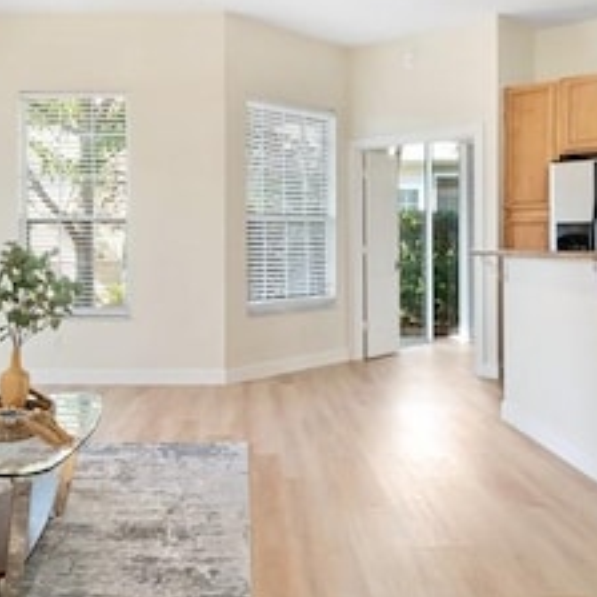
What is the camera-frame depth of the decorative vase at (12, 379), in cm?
274.2
